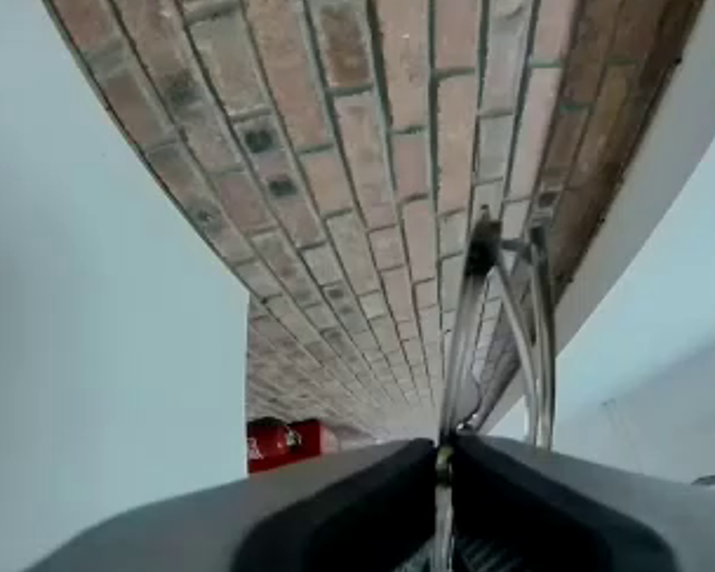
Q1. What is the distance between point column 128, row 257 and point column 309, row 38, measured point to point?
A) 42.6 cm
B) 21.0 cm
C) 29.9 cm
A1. C)

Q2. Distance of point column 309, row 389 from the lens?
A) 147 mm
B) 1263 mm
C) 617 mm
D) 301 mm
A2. B)

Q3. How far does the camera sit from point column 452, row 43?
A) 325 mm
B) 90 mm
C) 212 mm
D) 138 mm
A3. A)

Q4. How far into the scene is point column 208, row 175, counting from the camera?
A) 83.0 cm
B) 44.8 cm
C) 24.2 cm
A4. B)

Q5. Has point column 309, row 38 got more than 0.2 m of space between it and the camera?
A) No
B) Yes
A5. B)

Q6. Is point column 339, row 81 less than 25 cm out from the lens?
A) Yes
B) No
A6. B)

